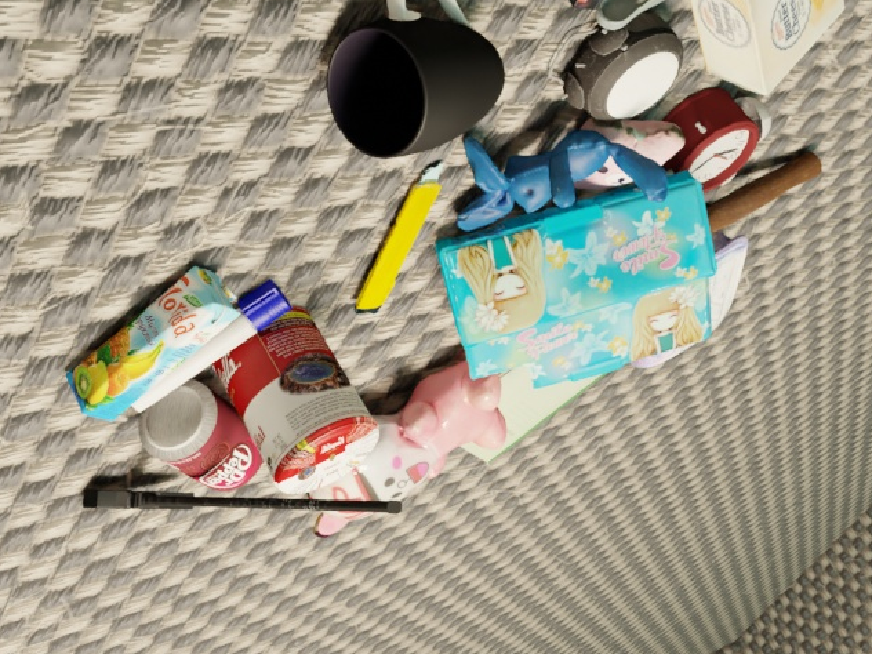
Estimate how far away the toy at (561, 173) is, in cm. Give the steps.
Edge pixels: (474, 181), (664, 171)
Actual size parallel to the image plane ~ 14.8 cm
Size in the image = sqrt((664 - 474)**2 + (181 - 171)**2) = 190 px
Focal length ~ 1270 px
Distance from the camera = focal length * actual size / size in the image = 1270 * 14.8 / 190 = 98.9 cm
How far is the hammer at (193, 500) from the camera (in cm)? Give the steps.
Edge pixels: (83, 499), (401, 503)
Actual size parallel to the image plane ~ 23.7 cm
Size in the image = sqrt((401 - 83)**2 + (503 - 499)**2) = 318 px
Distance from the camera = focal length * actual size / size in the image = 1270 * 23.7 / 318 = 94.7 cm
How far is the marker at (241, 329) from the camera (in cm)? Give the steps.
Edge pixels: (131, 407), (284, 295)
Actual size parallel to the image plane ~ 14.1 cm
Size in the image = sqrt((284 - 131)**2 + (407 - 295)**2) = 190 px
Distance from the camera = focal length * actual size / size in the image = 1270 * 14.1 / 190 = 94.2 cm
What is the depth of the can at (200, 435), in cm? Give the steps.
Edge pixels: (158, 400), (244, 484)
Actual size parallel to the image plane ~ 9.4 cm
Size in the image = sqrt((244 - 158)**2 + (484 - 400)**2) = 120 px
Distance from the camera = focal length * actual size / size in the image = 1270 * 9.4 / 120 = 99.5 cm
